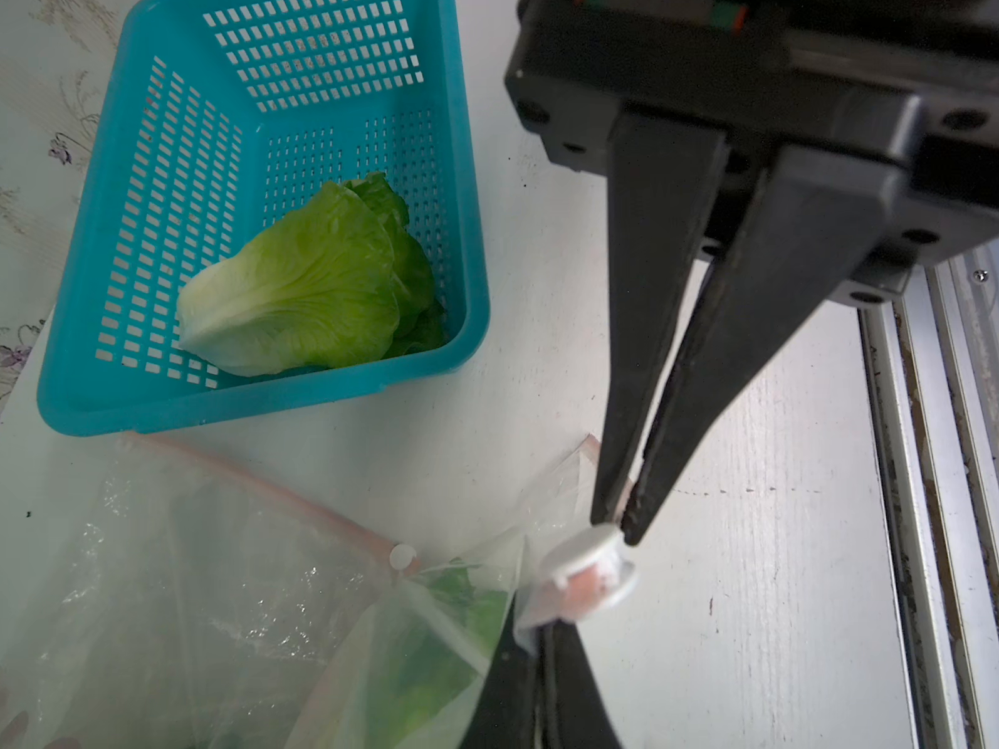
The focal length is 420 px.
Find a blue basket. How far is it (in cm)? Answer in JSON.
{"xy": [271, 97], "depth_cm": 41.3}
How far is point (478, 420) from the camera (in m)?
0.33
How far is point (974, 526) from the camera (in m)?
0.29
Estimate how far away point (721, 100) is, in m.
0.07
